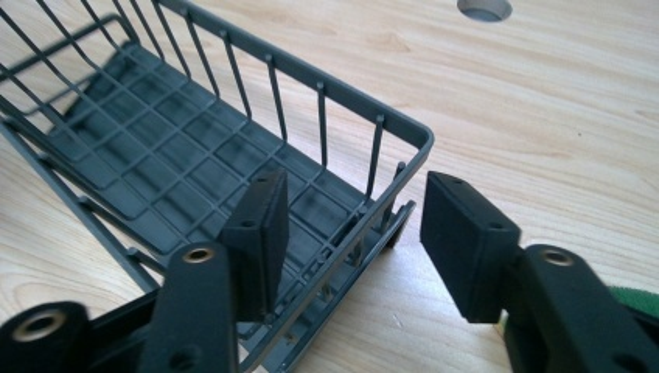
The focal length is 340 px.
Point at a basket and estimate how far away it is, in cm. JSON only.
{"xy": [140, 131], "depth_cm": 22.0}
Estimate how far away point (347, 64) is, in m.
0.28
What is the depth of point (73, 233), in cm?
20.8
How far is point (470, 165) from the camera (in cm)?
22.4
